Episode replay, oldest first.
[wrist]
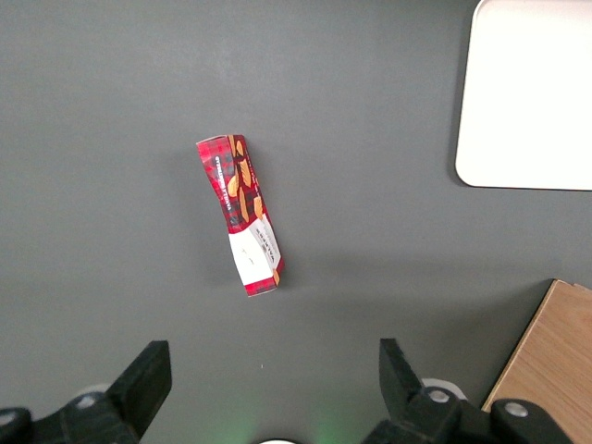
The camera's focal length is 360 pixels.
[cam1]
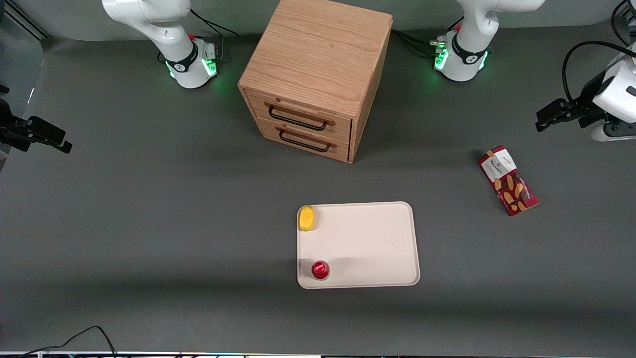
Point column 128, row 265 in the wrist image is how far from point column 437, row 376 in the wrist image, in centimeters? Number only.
55
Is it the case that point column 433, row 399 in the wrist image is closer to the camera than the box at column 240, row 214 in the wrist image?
yes
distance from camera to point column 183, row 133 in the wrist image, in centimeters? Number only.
53
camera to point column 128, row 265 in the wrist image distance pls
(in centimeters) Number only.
58
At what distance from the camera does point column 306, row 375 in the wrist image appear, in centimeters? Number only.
62
